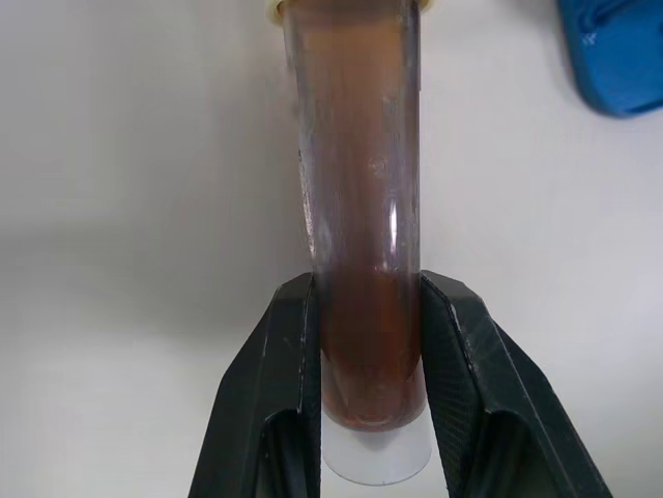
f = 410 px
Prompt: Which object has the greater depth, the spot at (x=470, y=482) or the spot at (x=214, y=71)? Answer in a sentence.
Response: My answer is the spot at (x=214, y=71).

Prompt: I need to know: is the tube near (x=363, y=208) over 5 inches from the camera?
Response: no

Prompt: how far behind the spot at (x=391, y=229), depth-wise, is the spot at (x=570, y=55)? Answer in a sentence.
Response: My estimate is 1.9 inches.

